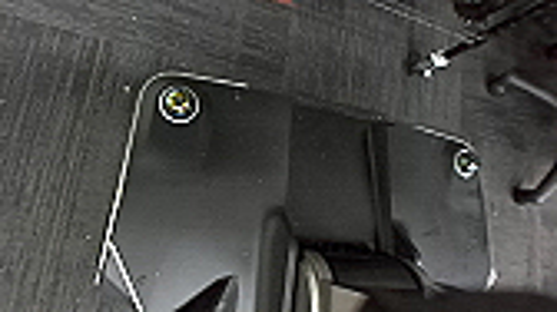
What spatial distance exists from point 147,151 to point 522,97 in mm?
1325

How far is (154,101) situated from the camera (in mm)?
413

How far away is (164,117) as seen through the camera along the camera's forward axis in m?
0.412

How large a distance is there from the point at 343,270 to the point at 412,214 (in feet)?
0.752

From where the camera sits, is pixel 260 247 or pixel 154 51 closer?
pixel 260 247

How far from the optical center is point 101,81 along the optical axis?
25.17 inches

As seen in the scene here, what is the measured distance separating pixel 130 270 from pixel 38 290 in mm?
366

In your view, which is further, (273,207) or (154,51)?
(154,51)

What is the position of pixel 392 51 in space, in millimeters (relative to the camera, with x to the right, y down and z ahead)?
(373, -356, 936)

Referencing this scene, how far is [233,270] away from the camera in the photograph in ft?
1.288

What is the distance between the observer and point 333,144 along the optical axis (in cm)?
54.6

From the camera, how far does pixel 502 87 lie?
3.326ft

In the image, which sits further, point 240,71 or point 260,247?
point 240,71

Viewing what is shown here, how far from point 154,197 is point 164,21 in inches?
20.01

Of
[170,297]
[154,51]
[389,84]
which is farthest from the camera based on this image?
[389,84]

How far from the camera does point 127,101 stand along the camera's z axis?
0.653m

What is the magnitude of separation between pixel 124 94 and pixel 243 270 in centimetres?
48.6

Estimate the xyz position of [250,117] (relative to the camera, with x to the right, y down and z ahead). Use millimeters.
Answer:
(-38, -71, 459)

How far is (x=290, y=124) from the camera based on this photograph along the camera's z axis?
481mm

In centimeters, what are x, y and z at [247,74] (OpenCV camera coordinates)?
(-7.1, -22.9, 76.0)

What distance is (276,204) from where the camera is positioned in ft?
1.438

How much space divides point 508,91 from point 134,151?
127.9 cm

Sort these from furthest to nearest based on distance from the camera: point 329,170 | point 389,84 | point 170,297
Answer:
point 389,84, point 329,170, point 170,297
